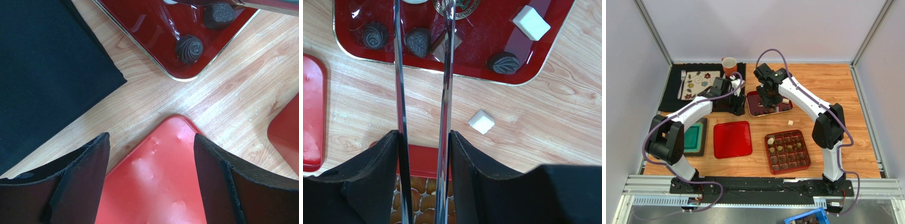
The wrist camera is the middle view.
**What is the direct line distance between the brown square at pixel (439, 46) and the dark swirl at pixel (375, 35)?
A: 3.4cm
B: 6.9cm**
B: 6.9cm

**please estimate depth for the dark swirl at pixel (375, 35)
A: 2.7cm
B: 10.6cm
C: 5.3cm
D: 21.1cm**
D: 21.1cm

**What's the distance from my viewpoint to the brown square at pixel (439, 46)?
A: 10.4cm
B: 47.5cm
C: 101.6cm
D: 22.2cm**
D: 22.2cm

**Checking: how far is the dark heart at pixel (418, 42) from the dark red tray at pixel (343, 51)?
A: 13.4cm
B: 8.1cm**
B: 8.1cm

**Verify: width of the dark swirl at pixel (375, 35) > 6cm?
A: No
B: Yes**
A: No

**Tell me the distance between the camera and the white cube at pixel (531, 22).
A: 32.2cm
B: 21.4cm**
B: 21.4cm

